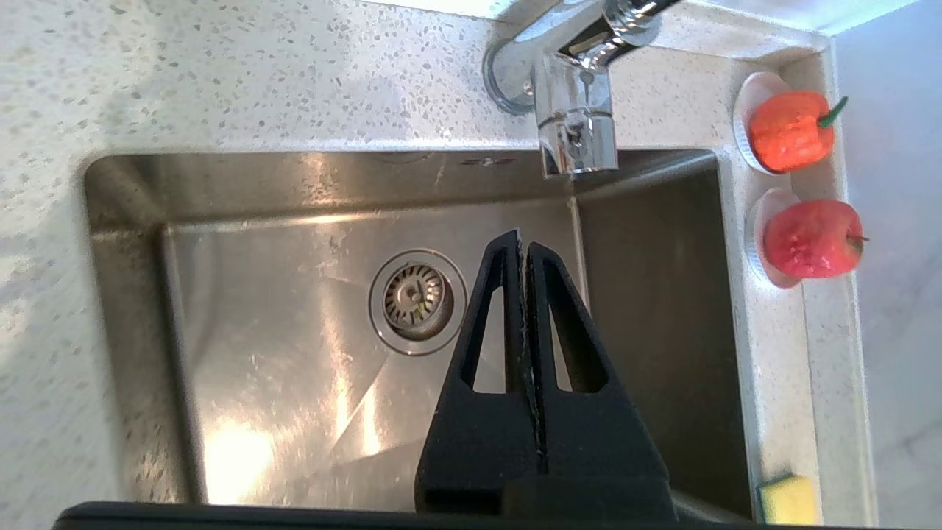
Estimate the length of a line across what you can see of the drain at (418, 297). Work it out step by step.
Real span: about 11.2 cm
Endpoints: (418, 250), (418, 354)
Span in pixels = 354 - 250 = 104 px
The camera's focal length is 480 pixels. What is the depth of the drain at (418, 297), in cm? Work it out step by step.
Distance from the camera = focal length * real span / span in pixels = 480 * 11.2 / 104 = 51.7 cm
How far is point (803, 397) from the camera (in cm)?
50.2
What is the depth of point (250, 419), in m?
0.422
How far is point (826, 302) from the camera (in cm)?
49.1
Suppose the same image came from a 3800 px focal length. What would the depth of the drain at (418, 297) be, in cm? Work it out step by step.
Distance from the camera = focal length * real span / span in pixels = 3800 * 11.2 / 104 = 409.2 cm
